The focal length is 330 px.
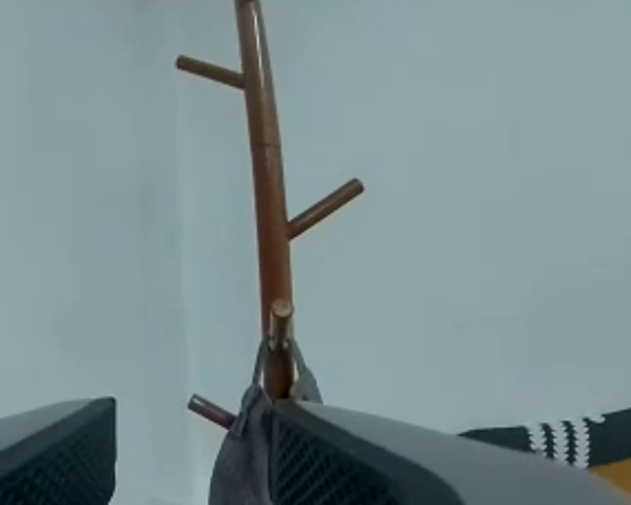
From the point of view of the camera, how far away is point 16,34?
1.239 feet

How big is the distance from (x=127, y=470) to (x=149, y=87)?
1088 mm

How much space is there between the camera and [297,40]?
0.812 meters

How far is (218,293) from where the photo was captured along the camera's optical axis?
2.801 feet

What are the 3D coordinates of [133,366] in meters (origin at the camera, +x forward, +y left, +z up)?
(0.774, 0.461, -0.315)

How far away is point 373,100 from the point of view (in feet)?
2.633

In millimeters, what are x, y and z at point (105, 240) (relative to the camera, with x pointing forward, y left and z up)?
(666, 479, 25)

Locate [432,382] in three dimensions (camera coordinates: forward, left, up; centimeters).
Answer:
(81.5, -29.1, -30.5)

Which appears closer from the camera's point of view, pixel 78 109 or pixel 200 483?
pixel 78 109

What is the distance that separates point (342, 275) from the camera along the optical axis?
0.826m

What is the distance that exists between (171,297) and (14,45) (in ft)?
2.328

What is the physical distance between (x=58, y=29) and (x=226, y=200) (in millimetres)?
579

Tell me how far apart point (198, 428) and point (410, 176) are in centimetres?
87.9

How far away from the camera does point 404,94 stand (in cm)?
79.4

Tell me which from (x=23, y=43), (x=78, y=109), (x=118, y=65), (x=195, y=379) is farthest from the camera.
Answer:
(x=195, y=379)

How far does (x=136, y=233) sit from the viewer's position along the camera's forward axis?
0.789 meters

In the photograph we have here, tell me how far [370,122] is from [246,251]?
44.1 centimetres

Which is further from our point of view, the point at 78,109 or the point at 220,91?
the point at 220,91

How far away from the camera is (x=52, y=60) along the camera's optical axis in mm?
475

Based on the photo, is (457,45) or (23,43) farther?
(457,45)

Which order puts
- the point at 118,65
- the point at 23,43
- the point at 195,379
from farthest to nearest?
the point at 195,379
the point at 118,65
the point at 23,43

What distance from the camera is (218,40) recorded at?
81.3 cm

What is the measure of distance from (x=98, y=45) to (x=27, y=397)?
2.702ft
